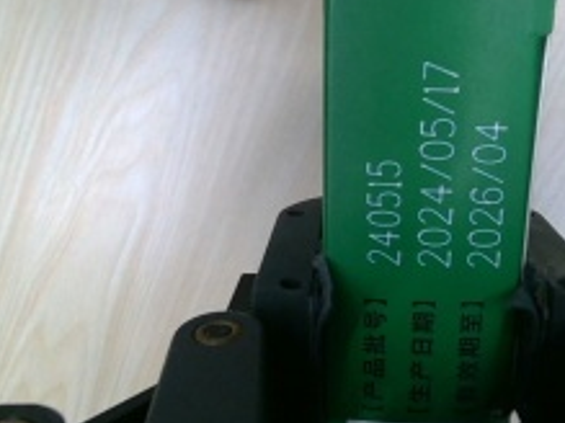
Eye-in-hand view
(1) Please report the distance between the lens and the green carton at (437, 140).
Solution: 7.6 centimetres
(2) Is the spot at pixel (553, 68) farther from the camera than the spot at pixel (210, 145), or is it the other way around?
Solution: the spot at pixel (210, 145)
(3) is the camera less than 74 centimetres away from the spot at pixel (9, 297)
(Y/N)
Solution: Y
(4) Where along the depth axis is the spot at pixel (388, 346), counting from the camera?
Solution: 8.4 centimetres
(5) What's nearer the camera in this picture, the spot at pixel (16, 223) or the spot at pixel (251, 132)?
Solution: the spot at pixel (251, 132)
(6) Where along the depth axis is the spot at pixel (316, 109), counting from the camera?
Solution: 25.4 centimetres
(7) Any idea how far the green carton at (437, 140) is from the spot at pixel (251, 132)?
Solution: 19.3 centimetres
